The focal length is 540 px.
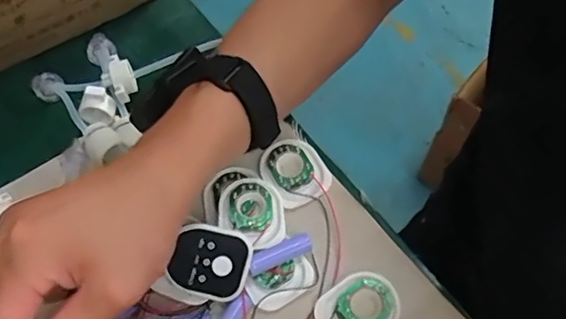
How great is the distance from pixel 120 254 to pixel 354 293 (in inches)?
6.95

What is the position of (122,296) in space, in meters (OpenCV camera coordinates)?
(-0.080, 0.068, 0.267)

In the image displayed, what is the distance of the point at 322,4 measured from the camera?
38.5 cm

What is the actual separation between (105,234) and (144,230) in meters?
0.02

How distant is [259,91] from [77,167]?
0.18 metres

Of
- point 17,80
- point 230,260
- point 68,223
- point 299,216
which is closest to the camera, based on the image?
point 68,223

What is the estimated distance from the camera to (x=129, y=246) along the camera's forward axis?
0.27m

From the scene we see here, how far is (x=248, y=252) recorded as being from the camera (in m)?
0.36

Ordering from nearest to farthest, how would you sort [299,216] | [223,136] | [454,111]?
[223,136] → [299,216] → [454,111]

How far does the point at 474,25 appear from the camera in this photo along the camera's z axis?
5.222 ft

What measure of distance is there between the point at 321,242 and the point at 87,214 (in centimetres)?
18.8

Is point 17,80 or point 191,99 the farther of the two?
point 17,80

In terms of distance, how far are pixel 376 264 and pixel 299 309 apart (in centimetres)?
6.6

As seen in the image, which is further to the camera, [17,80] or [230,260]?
[17,80]

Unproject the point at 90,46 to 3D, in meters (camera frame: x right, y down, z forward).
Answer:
(-0.170, -0.100, 0.480)

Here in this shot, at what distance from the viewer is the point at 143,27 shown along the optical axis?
52.3 centimetres

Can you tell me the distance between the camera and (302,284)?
38.8 cm

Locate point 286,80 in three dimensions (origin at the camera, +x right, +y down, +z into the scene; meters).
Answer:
(0.003, -0.057, 0.386)

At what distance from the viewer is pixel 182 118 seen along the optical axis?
32.0 cm

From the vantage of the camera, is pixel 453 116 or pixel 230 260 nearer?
pixel 230 260

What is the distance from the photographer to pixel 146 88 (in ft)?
1.51

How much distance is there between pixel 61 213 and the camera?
10.11 inches

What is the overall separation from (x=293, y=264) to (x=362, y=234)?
5.8cm
